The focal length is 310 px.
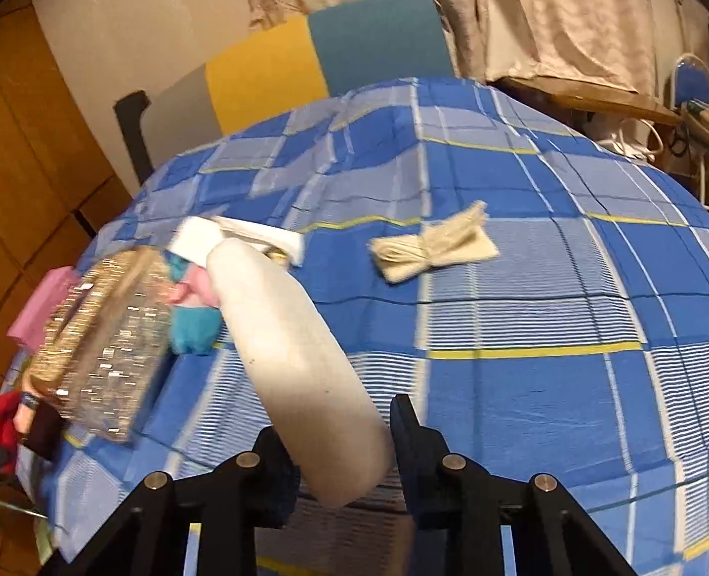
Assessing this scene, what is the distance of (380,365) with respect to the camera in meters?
0.21

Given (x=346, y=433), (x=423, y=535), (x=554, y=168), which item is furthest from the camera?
(x=554, y=168)

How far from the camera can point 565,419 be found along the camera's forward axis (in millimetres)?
141

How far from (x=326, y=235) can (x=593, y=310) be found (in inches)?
10.49

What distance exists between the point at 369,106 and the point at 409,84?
25.4 cm

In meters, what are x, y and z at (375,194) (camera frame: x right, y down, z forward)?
(0.025, -0.114, 0.369)

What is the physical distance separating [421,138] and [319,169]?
0.19 meters

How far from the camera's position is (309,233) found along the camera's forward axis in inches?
13.57

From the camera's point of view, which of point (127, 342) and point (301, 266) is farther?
point (301, 266)

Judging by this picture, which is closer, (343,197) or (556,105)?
(343,197)

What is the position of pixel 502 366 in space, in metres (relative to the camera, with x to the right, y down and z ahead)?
(0.095, 0.049, 0.179)

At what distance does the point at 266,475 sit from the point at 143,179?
1.48 meters

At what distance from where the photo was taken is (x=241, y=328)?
87 mm

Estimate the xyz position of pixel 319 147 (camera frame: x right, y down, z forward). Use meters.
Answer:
(-0.066, -0.269, 0.550)

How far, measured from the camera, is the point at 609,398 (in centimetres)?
13.7

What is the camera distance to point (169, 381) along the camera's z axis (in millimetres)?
225

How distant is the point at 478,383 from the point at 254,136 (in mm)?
794

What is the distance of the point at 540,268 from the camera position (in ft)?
0.74

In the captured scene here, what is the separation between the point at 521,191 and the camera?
0.987ft

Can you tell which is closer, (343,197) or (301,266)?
(301,266)

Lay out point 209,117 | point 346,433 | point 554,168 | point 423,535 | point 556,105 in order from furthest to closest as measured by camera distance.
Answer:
point 209,117
point 556,105
point 554,168
point 423,535
point 346,433

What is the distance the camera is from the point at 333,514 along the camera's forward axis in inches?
5.47

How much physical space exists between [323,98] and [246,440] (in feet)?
3.00
